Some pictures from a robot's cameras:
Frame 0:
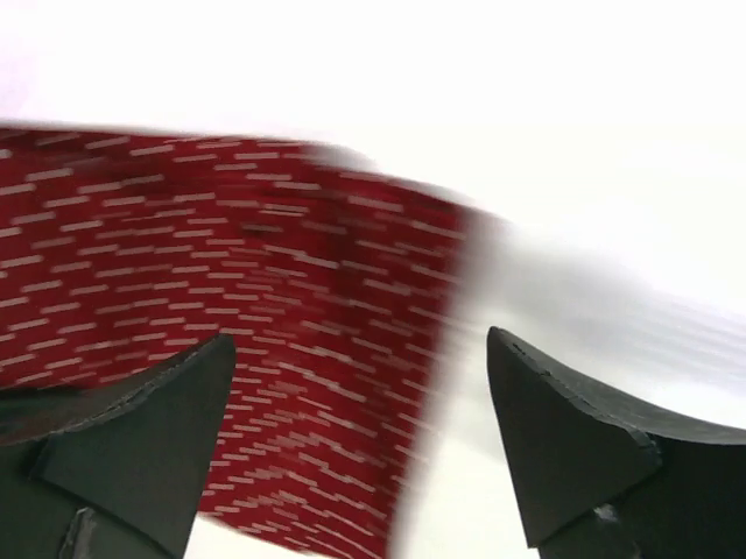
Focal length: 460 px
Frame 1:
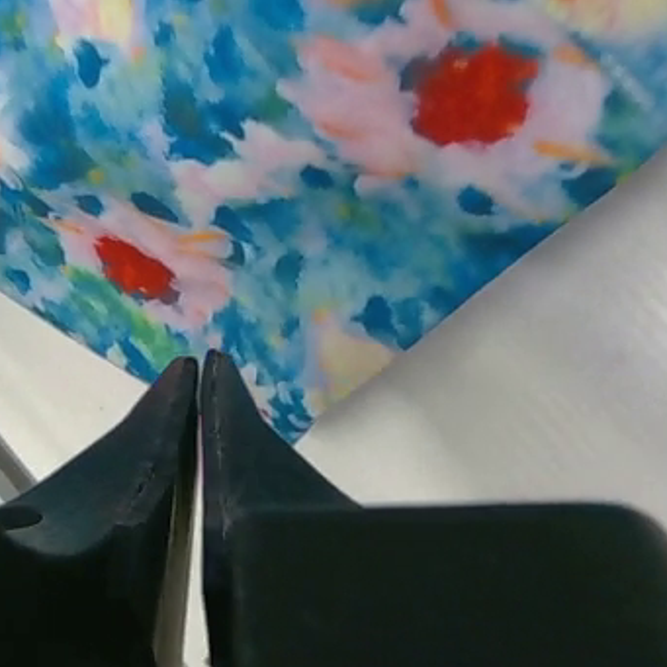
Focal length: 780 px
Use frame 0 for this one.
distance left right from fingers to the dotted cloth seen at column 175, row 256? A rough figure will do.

9 cm left

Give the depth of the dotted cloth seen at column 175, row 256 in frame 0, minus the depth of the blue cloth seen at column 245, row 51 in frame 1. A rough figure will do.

6 cm

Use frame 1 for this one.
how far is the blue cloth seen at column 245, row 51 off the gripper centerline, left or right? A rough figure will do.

1 cm right

